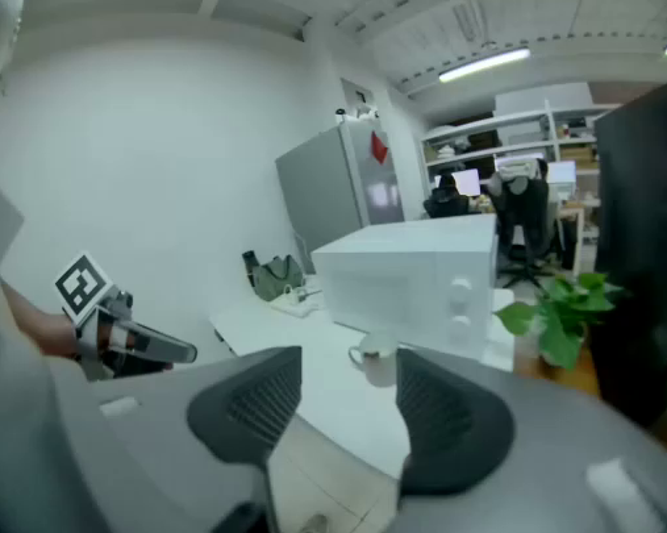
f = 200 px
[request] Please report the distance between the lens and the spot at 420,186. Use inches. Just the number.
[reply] 105.8
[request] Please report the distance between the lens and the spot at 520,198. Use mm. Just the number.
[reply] 1040
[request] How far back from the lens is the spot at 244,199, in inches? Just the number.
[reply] 41.6
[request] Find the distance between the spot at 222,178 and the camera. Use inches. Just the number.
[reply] 38.1
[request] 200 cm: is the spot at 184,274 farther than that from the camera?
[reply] nope
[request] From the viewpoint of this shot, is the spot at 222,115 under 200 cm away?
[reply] yep
